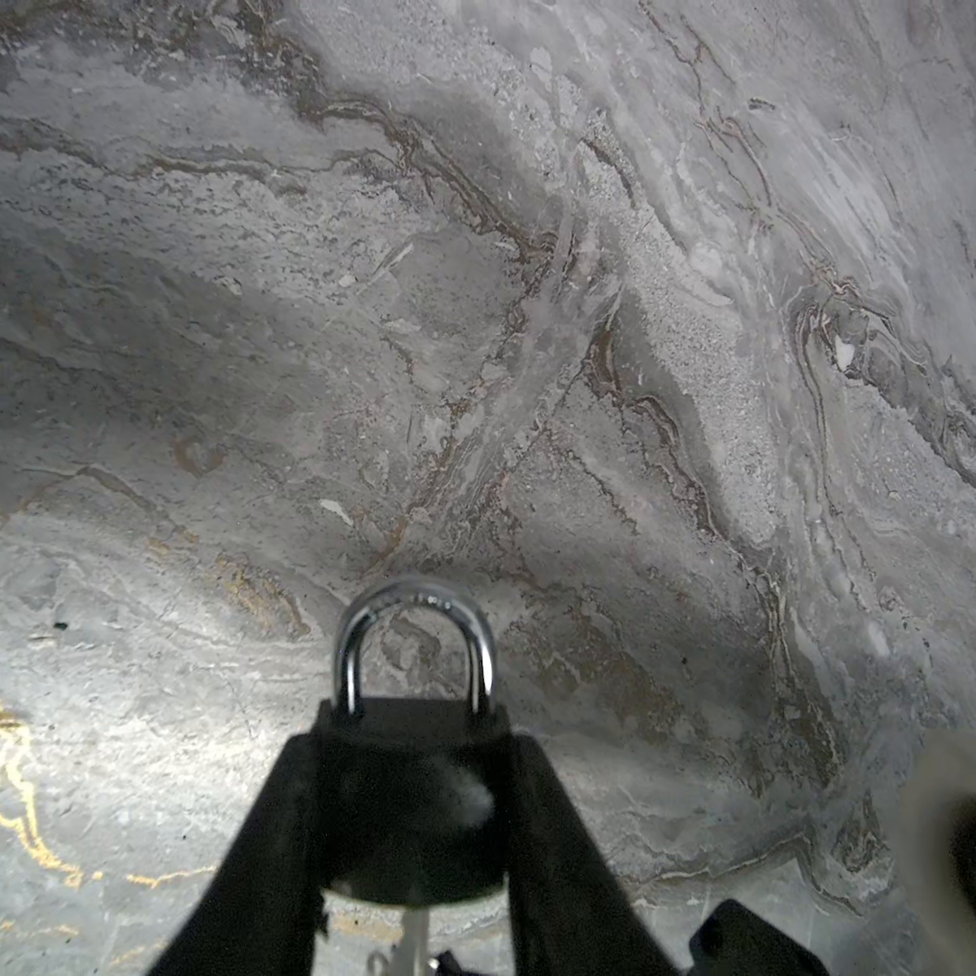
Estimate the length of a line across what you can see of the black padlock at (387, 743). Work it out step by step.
Physical size: about 3.0 cm
Edge pixels: (319, 747), (510, 736)
Size in pixels = sqrt((510 - 319)^2 + (747 - 736)^2) = 191 px
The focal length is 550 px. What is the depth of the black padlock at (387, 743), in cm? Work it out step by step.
Depth = focal length * physical size / size in pixels = 550 * 3.0 / 191 = 8.6 cm
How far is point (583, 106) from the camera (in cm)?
24.4
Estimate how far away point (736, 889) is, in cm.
30.3
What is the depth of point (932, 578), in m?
0.388
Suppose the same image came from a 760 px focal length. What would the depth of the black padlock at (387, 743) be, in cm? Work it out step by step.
Depth = focal length * physical size / size in pixels = 760 * 3.0 / 191 = 11.9 cm
